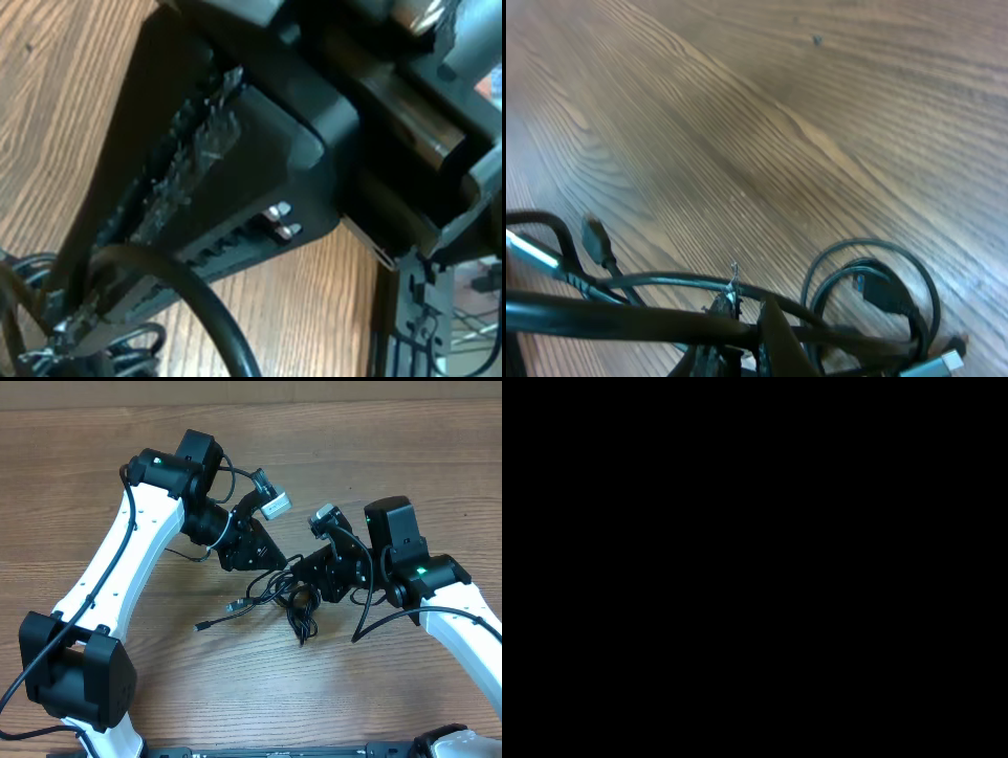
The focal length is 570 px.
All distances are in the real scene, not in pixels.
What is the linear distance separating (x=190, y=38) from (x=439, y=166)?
0.188 ft

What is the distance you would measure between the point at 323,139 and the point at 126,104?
0.046 m

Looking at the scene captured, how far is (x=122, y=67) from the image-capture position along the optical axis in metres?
0.378

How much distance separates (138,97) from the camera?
128mm

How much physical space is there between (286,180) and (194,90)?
29 mm

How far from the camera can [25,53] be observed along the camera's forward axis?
1.110 ft

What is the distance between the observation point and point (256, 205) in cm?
11.7

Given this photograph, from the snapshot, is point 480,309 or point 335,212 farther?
point 480,309

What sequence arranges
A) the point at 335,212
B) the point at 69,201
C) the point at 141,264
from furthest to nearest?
the point at 69,201, the point at 335,212, the point at 141,264

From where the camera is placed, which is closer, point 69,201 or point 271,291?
point 69,201

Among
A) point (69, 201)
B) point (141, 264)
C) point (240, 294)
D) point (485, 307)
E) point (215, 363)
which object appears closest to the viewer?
point (141, 264)

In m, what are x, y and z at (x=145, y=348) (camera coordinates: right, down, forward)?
(-0.059, 0.089, 0.316)

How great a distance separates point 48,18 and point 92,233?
26.5 cm

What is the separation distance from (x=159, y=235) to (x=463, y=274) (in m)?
1.740

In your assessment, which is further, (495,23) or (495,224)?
(495,224)

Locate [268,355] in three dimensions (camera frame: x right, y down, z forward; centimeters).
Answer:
(1.2, 11.2, 37.7)

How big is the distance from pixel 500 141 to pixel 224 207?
55 millimetres

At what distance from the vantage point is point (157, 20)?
12.6 cm

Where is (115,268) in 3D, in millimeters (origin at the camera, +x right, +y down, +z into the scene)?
(-31, 19, 131)

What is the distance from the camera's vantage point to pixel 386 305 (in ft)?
1.475

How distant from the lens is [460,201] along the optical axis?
0.397 feet

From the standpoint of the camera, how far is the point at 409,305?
44.2 cm

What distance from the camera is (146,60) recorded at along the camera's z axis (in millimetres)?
127
